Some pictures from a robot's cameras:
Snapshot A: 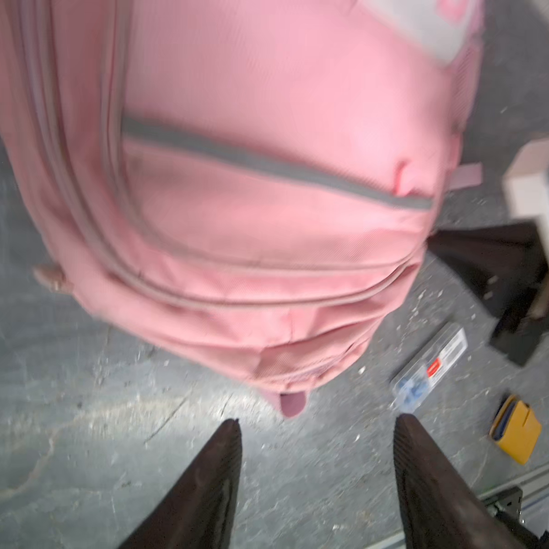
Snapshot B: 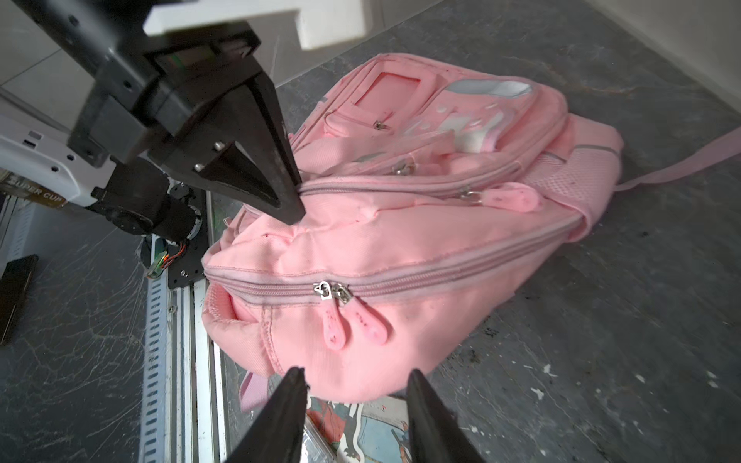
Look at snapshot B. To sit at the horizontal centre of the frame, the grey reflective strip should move left.
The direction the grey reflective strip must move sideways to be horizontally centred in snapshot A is right.
